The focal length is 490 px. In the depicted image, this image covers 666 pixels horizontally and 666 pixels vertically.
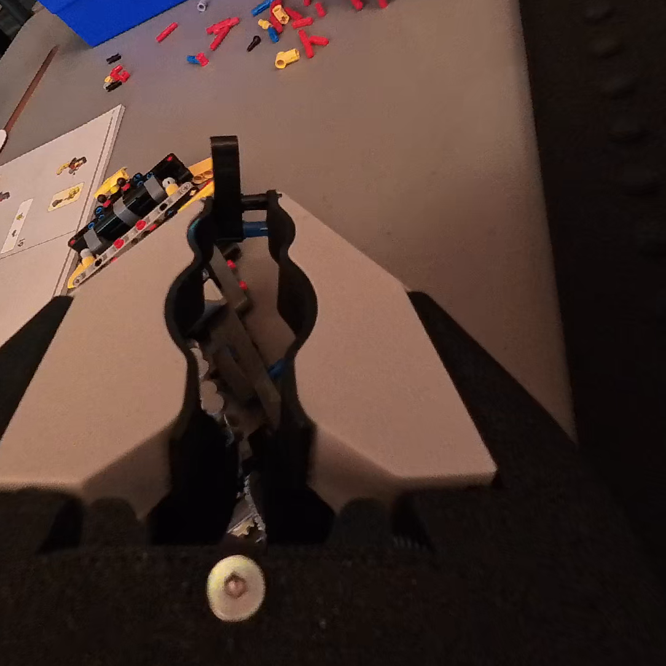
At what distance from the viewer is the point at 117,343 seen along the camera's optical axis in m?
0.080

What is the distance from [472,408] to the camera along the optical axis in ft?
0.264

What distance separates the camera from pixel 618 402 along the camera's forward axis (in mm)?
151

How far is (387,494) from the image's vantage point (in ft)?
0.231

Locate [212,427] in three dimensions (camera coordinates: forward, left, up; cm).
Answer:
(17.8, 4.4, -3.2)

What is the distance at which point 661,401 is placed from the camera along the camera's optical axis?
0.146m

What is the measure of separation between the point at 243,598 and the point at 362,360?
3.9 centimetres

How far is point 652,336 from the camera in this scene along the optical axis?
0.151m

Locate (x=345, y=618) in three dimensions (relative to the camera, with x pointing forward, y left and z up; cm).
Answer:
(5.4, 0.0, -2.6)

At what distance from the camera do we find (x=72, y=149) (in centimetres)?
37.3

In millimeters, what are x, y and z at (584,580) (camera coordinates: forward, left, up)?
(65, -26, -26)

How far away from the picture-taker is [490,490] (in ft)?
0.236

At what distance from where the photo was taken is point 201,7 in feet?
1.268
